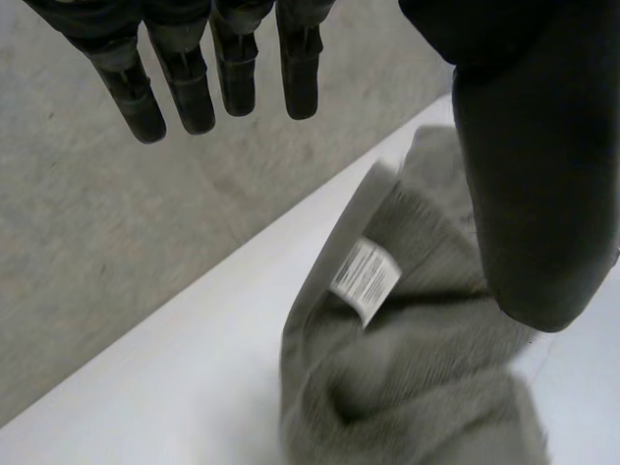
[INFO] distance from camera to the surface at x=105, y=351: 57.3 cm
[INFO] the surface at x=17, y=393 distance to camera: 52.4 cm
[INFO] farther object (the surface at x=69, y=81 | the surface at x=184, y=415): the surface at x=69, y=81
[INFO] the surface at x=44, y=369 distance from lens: 54.0 cm
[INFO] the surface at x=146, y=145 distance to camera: 60.2 cm
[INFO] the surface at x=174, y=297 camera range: 63.3 cm
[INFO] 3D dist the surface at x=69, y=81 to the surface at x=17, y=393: 43.9 cm
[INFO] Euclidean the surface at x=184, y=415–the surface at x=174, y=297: 27.3 cm
